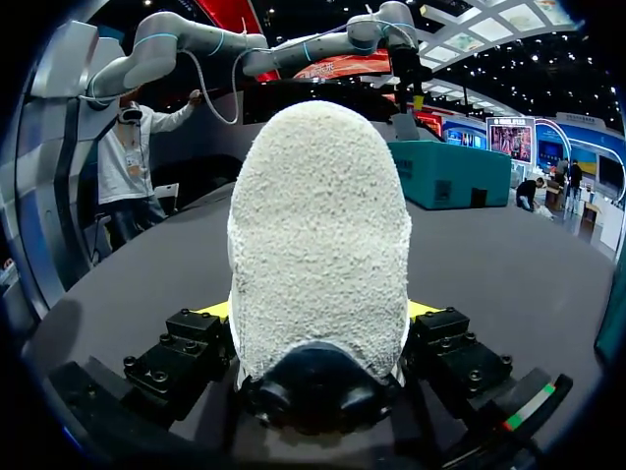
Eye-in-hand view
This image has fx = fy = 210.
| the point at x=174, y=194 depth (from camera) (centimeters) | 173.5 |
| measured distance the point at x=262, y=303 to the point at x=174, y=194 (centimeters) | 220.6 |
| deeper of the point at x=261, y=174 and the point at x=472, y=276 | point at x=472, y=276 |
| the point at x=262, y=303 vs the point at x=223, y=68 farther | point at x=223, y=68 |
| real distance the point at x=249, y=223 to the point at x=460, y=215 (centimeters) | 41.1 |
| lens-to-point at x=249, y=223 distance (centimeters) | 6.6 |
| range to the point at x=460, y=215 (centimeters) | 33.5 |
